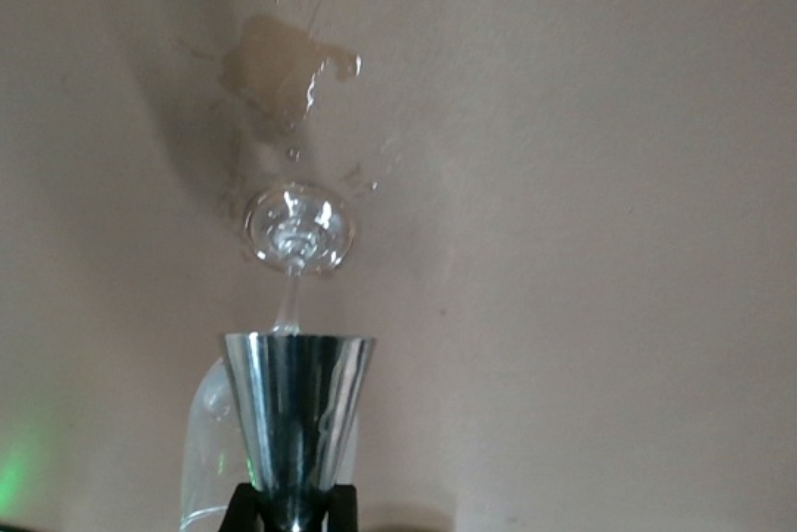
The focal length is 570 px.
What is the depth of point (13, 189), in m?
0.346
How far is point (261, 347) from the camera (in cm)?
13.0
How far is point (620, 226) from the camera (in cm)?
34.0
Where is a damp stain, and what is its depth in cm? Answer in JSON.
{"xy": [282, 68], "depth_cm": 28.2}
